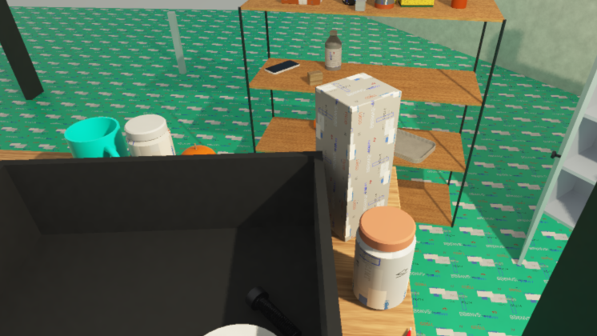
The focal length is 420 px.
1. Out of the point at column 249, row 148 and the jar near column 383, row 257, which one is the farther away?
point at column 249, row 148
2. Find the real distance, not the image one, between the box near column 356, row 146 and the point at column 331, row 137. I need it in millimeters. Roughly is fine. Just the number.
36
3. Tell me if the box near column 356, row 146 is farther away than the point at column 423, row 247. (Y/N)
N
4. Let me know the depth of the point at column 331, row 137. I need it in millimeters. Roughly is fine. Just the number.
509
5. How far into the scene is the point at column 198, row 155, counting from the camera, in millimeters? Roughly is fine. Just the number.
536
